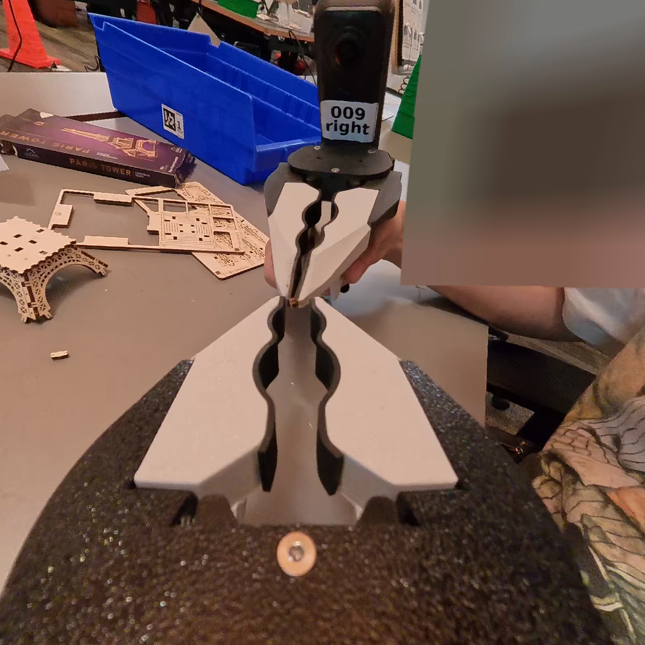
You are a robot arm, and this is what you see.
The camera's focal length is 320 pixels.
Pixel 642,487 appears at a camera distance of 8.6 in.
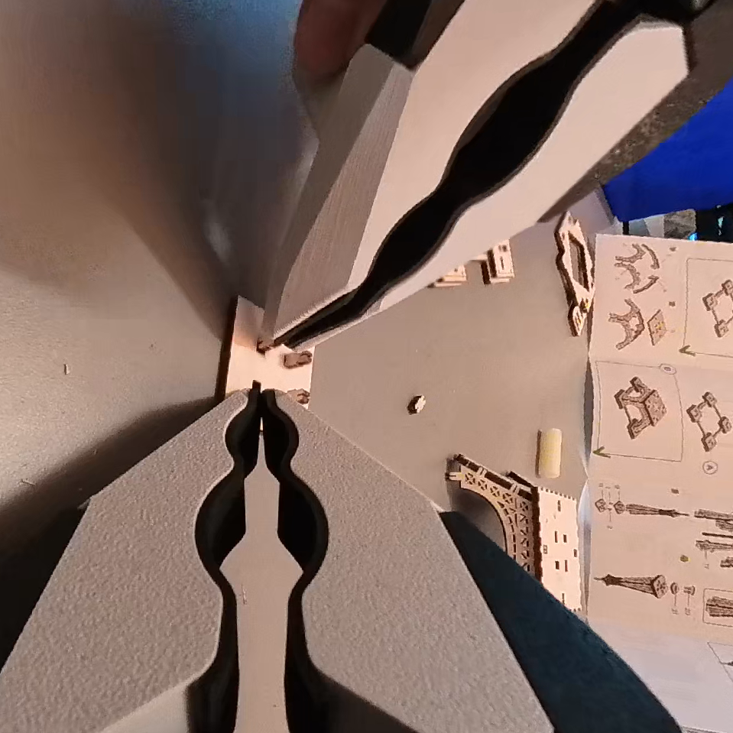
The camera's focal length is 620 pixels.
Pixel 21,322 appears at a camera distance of 4.2 in.
